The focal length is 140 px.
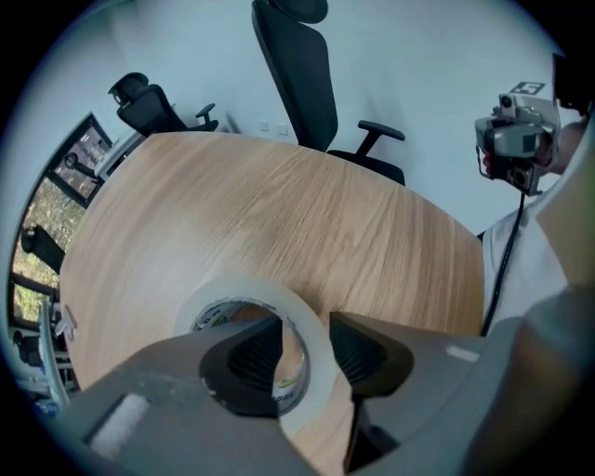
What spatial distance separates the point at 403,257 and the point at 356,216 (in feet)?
0.266

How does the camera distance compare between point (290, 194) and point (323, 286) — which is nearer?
point (323, 286)

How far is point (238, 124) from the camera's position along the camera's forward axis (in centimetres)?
110.7

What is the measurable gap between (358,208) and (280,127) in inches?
50.90

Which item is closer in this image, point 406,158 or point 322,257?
point 322,257

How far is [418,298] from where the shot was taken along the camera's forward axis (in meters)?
0.135

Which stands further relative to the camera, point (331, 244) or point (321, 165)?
point (321, 165)

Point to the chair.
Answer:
[297,84]

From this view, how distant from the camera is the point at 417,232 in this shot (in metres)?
0.168

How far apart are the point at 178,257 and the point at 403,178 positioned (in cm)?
82.1

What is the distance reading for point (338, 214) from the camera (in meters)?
0.180

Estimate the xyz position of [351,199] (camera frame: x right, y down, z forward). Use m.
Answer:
(0.074, -0.059, 0.189)

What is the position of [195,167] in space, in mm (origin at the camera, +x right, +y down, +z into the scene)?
(-206, -144, 222)

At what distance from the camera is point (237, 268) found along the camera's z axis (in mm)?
153

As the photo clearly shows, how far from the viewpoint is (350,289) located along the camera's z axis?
0.145 m

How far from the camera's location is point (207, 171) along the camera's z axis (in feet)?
0.704

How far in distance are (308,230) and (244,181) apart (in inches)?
5.12

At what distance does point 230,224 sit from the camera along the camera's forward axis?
174 millimetres
